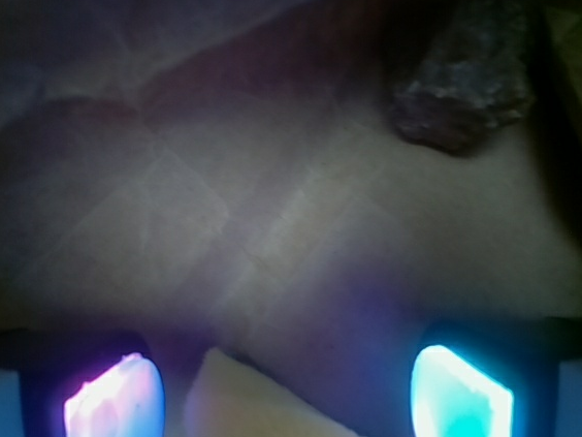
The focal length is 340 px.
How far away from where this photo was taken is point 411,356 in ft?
0.250

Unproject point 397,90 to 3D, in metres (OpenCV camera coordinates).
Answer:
(0.022, -0.026, 0.070)

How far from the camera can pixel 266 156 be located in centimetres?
8.2

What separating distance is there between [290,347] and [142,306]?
0.035 m

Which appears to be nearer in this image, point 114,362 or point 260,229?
point 114,362

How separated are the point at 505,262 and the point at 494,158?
0.025 metres

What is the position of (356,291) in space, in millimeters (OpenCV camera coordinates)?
(15, 17, 80)

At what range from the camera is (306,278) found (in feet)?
0.268

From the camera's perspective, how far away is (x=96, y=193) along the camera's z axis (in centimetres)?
6.3

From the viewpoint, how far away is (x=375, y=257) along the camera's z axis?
0.081 meters

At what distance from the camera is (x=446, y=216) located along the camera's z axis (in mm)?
82

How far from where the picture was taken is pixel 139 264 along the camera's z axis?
0.073 meters

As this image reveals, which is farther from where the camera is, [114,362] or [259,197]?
[259,197]

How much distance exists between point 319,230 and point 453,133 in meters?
0.036

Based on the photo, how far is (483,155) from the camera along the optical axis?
3.30 inches

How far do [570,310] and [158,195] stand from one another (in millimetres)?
96

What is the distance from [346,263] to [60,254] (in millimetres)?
61

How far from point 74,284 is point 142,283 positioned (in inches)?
0.55

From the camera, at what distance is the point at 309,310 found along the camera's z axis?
3.16 inches

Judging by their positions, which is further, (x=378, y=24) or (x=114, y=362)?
(x=378, y=24)

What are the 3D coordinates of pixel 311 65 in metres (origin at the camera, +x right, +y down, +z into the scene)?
(0.005, -0.035, 0.080)
